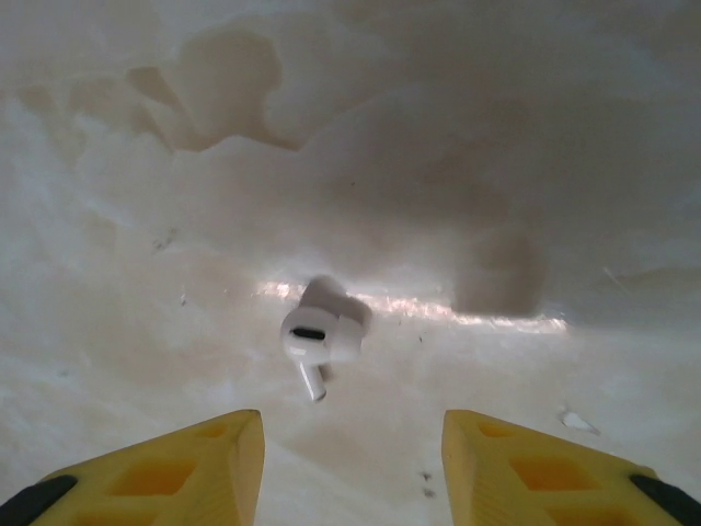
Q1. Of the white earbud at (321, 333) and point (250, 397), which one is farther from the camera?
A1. Point (250, 397)

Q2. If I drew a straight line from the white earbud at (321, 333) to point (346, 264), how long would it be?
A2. Roughly 21 mm

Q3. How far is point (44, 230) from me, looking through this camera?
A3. Roughly 135 mm

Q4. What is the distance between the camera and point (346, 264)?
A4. Roughly 114 mm

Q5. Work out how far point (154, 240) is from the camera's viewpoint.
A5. Roughly 126 mm

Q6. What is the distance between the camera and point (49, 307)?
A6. Roughly 150 mm

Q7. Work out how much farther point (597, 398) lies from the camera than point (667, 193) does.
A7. Roughly 25 mm

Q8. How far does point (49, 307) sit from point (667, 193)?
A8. Roughly 185 mm

